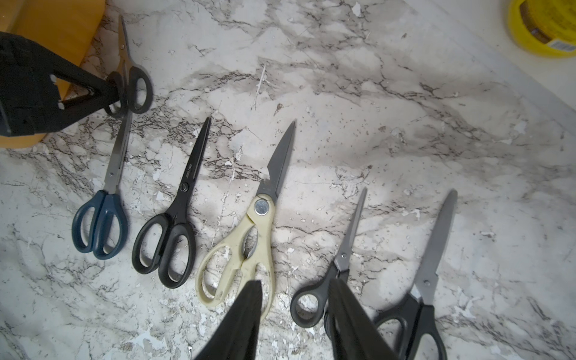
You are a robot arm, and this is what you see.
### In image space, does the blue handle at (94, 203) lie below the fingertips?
No

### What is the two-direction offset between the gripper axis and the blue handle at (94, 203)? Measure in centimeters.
Left 22.5 cm and down 3.9 cm

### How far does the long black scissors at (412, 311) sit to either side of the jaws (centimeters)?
Right 10.9 cm

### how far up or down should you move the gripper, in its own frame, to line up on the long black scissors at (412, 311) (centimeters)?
Down 9.1 cm

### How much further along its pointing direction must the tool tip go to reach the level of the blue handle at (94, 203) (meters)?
0.130 m

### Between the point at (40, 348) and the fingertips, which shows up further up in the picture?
The fingertips

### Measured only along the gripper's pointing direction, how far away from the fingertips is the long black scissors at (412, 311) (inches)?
2.0 in

